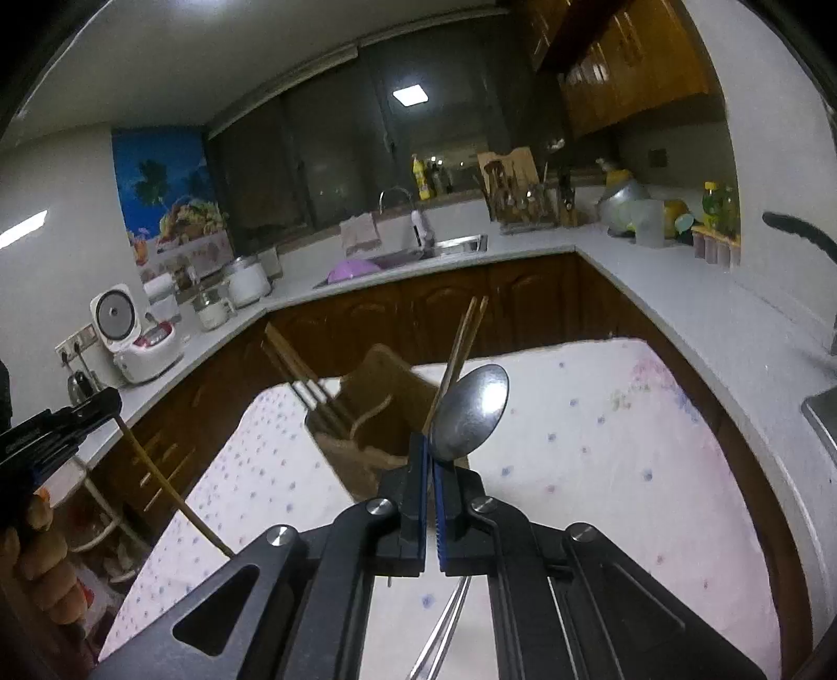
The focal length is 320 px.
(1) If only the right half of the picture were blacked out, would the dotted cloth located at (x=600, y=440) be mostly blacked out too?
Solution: Yes.
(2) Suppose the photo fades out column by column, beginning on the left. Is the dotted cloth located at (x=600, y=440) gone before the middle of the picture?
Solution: No.
